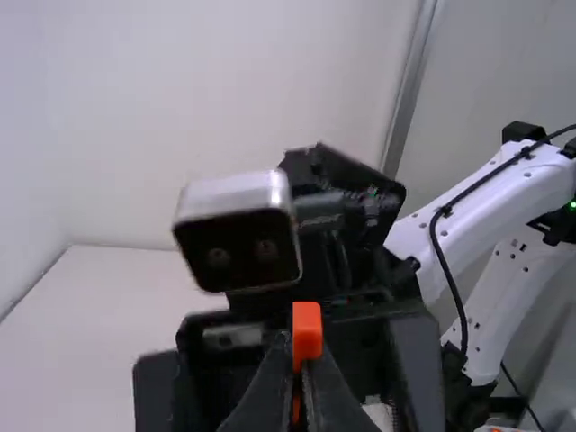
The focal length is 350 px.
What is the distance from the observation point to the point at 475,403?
1.386ft

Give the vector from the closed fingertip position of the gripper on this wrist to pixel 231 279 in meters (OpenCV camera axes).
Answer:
(-0.023, -0.013, 0.029)

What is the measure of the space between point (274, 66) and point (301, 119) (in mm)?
134

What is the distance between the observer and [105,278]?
79.9 centimetres

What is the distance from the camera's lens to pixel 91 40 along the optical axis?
2.366ft

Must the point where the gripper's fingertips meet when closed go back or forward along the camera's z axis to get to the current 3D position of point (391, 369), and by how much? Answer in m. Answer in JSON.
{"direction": "forward", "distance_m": 0.038}

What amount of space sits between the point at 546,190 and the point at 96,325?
73.5 centimetres

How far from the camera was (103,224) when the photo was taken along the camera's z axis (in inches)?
35.42

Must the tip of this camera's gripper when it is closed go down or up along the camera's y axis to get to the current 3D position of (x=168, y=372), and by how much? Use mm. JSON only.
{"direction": "down", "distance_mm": 25}

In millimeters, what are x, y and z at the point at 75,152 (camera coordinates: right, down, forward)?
(-515, -156, 813)

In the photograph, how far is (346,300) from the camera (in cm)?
16.2

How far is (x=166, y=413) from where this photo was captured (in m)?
0.122

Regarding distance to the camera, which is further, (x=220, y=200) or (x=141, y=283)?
(x=141, y=283)

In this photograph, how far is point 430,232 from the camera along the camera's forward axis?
29.1cm

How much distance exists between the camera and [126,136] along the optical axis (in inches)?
31.96

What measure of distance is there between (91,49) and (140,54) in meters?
0.099

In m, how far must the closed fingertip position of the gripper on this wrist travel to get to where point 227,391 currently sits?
0.094

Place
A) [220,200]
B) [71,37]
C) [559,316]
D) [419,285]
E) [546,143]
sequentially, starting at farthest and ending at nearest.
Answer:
[559,316], [71,37], [546,143], [419,285], [220,200]

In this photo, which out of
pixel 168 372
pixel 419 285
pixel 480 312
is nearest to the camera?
pixel 168 372

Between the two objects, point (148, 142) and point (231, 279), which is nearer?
point (231, 279)

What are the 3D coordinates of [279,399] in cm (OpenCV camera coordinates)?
(-0.3, 3.1, 6.0)

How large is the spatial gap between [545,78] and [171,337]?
3.373 feet

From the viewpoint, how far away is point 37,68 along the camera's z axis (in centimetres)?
70.6

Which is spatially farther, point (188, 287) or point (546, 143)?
point (188, 287)

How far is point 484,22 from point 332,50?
343 mm

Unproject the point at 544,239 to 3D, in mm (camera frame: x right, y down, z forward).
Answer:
(257, 21, 359)

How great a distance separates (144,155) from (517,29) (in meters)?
0.906
